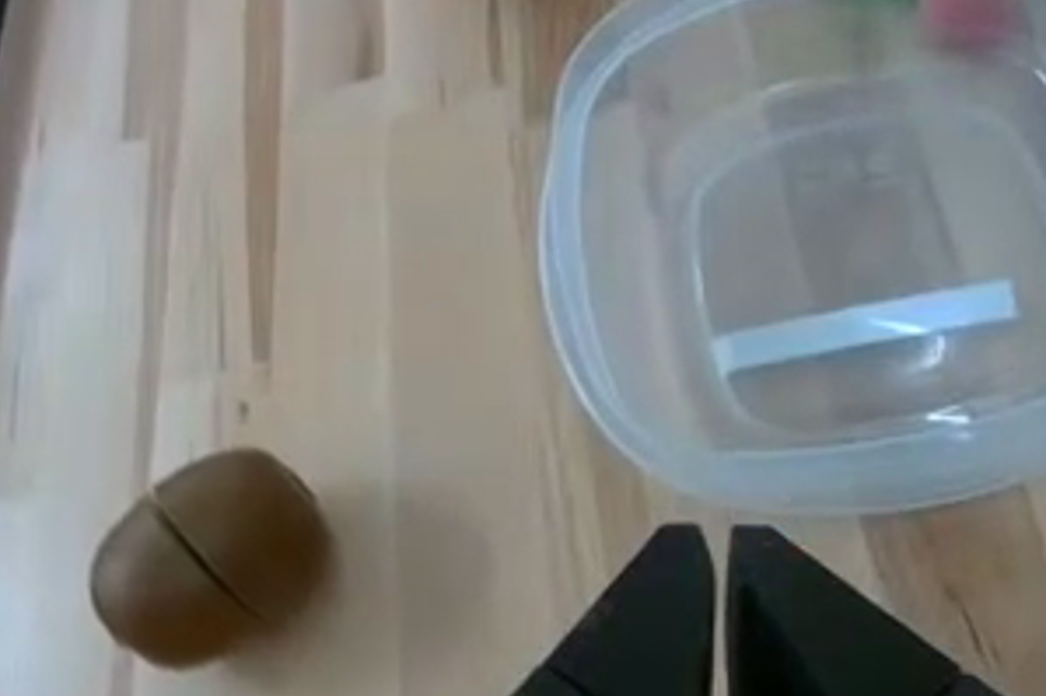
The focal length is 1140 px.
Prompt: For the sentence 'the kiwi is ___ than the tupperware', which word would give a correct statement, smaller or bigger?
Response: smaller

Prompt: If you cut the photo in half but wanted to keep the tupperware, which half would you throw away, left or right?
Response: left

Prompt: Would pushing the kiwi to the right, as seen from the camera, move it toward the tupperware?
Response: yes

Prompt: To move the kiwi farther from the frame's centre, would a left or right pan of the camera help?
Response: right

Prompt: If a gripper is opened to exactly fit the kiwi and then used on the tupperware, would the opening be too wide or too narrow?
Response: too narrow

